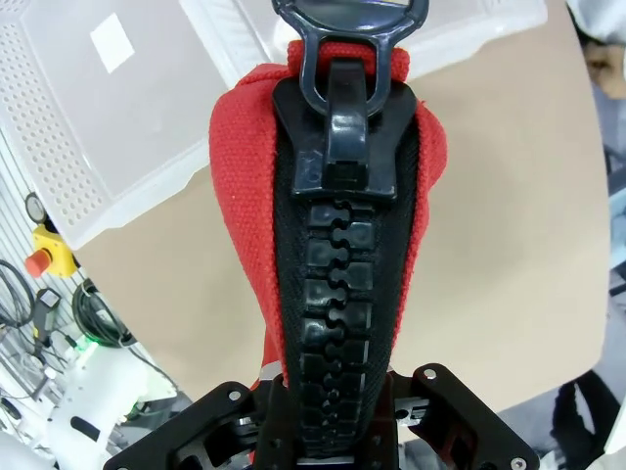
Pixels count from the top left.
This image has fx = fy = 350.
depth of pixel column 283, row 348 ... 7.3 cm
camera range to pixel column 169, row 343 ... 41.9 cm
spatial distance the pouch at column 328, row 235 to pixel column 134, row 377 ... 68.2 cm
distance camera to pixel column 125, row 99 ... 28.3 cm
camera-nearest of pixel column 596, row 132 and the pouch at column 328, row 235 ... the pouch at column 328, row 235
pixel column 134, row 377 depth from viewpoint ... 59.1 cm
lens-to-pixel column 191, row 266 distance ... 36.2 cm
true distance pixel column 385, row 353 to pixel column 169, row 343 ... 41.4 cm
